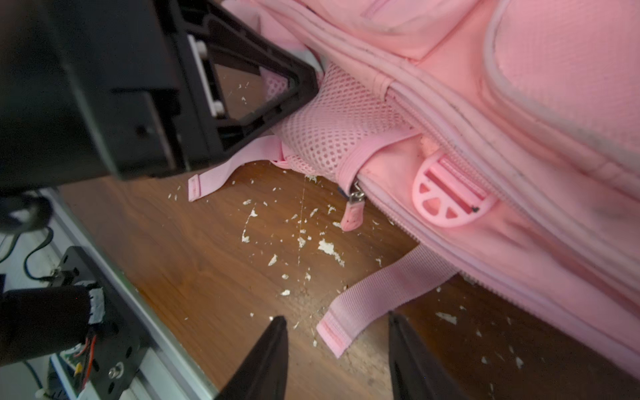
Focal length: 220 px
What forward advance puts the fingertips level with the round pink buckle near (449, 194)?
39 mm.
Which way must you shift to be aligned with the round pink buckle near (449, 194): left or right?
Right.
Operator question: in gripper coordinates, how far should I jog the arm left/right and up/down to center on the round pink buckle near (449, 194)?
Right: 62 mm and up: 40 mm.
